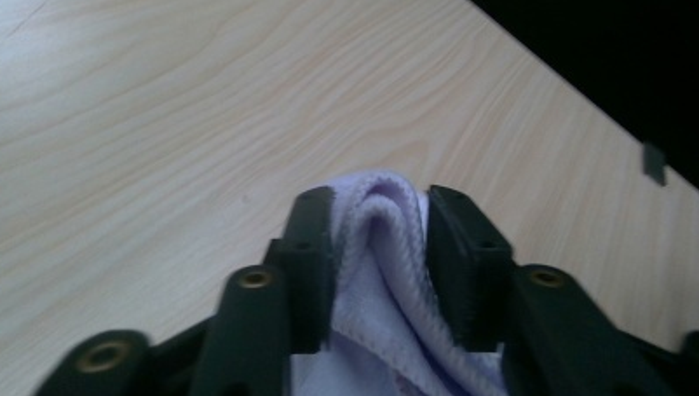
greater camera distance (point (461, 335), point (647, 133)):
point (647, 133)
camera depth of point (14, 285) (cm):
11.9
towel position in the image:
(375, 279)
